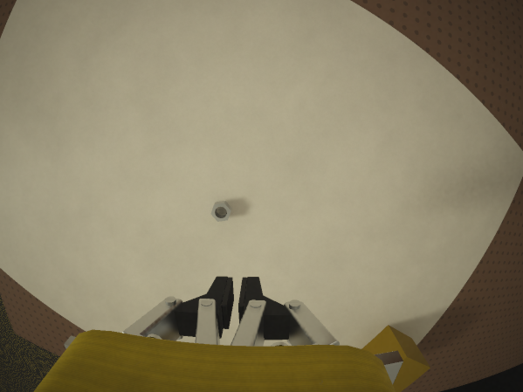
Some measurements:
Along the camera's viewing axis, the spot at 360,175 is 0.191 metres out.
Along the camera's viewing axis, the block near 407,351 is 0.195 metres out.
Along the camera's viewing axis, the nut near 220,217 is 0.194 metres out.
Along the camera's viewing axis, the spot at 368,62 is 0.170 metres out.
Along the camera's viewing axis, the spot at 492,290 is 0.227 metres out.
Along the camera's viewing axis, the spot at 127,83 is 0.172 metres out.
